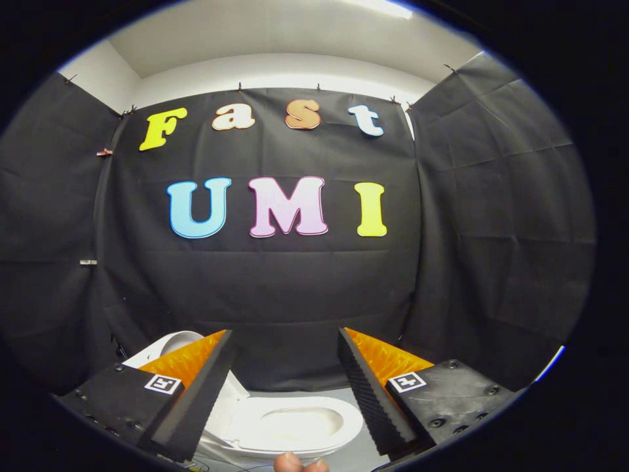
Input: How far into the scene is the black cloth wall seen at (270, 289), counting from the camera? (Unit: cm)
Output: 91.5 centimetres
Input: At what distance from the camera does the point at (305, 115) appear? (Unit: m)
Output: 1.052 metres
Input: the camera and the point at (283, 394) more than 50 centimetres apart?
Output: Yes
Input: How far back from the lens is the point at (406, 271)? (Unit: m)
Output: 1.067 metres
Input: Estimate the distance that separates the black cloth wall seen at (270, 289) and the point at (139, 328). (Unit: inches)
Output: 32.4 inches
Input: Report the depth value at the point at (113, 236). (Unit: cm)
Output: 77.8 centimetres
